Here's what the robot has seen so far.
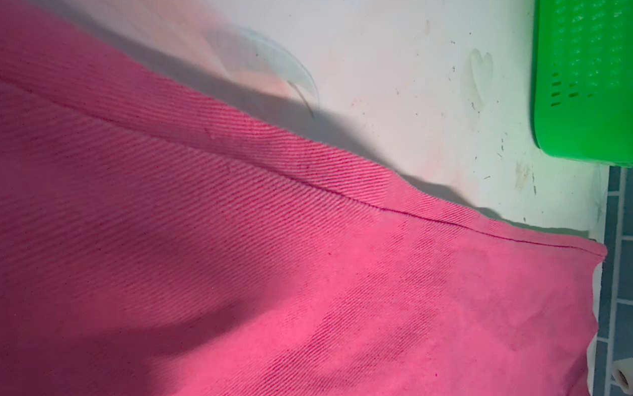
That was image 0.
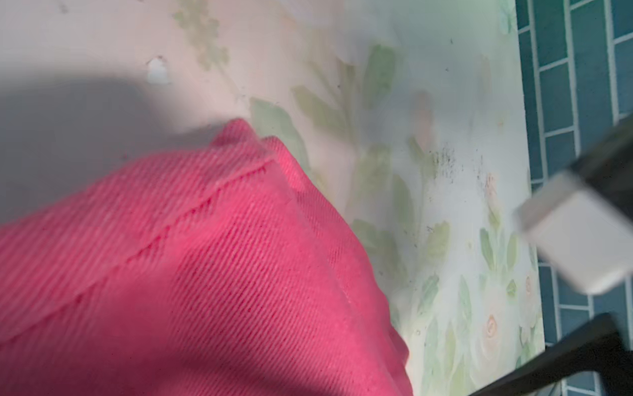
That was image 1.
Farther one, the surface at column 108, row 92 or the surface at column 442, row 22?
It's the surface at column 442, row 22.
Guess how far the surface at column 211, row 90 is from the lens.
That's 14.4 cm.
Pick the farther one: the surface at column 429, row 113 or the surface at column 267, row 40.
My answer is the surface at column 429, row 113.
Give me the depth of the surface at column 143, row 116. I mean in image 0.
9.5 cm, roughly.
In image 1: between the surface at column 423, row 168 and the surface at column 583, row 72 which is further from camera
The surface at column 583, row 72, I'd say.
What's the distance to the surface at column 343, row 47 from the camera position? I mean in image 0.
Roughly 17.0 cm from the viewpoint.
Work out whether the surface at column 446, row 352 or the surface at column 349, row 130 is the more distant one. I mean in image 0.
The surface at column 446, row 352 lies farther out.
